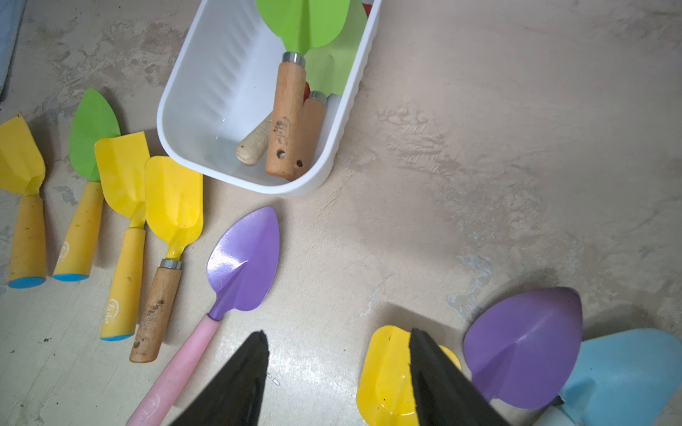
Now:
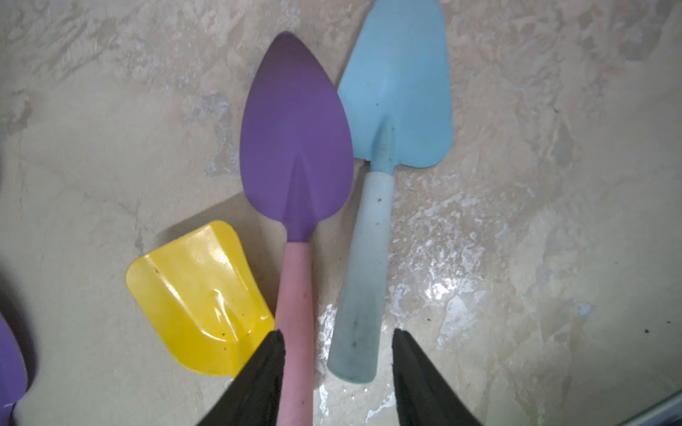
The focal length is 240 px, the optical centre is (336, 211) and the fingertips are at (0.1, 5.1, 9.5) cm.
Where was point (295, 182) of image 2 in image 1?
[501, 360]
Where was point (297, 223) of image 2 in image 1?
[487, 390]
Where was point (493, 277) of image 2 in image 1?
out of view
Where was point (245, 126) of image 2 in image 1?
[499, 306]
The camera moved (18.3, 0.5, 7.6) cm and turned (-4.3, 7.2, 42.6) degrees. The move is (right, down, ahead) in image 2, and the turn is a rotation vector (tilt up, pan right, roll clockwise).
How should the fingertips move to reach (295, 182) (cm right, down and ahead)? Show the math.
In image 1: (501, 360)
Lens distortion: small
With the camera's turn undone = (501, 360) rotated by (4.3, -7.2, -42.6) degrees = (502, 204)
Shift in x = 502 - 295 = 207 px
Pixels from centre = 502 - 336 = 166 px
Depth = (focal length × move right - pixels from centre × move ahead) / shift = (240 × 18.3 - 166 × 7.6) / 207 = (4392 - 1261.6) / 207 = 3130.4 / 207 = 15.1 cm
Right of the camera = (x - centre x) × depth / focal length = (295 - 336) × 15.1 / 240 = -2.6 cm
Down from the camera = (y - centre y) × depth / focal length = (182 - 211) × 15.1 / 240 = -1.8 cm
Offset = (right, down, depth) - fingertips = (-2.6, -1.8, 15.1) - (0.1, 5.1, 9.5) = (-2.7, -6.9, 5.6) cm
Between the fingers? no
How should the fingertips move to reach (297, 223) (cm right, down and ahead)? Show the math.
In image 1: (487, 390)
Lens distortion: small
With the camera's turn undone = (487, 390) rotated by (4.3, -7.2, -42.6) degrees = (510, 232)
Shift in x = 510 - 297 = 213 px
Pixels from centre = 510 - 336 = 174 px
Depth = (focal length × move right - pixels from centre × move ahead) / shift = (240 × 18.3 - 174 × 7.6) / 213 = (4392 - 1322.4) / 213 = 3069.6 / 213 = 14.4 cm
Right of the camera = (x - centre x) × depth / focal length = (297 - 336) × 14.4 / 240 = -2.3 cm
Down from the camera = (y - centre y) × depth / focal length = (223 - 211) × 14.4 / 240 = 0.7 cm
Offset = (right, down, depth) - fingertips = (-2.3, 0.7, 14.4) - (0.1, 5.1, 9.5) = (-2.4, -4.4, 4.9) cm
Between the fingers? no
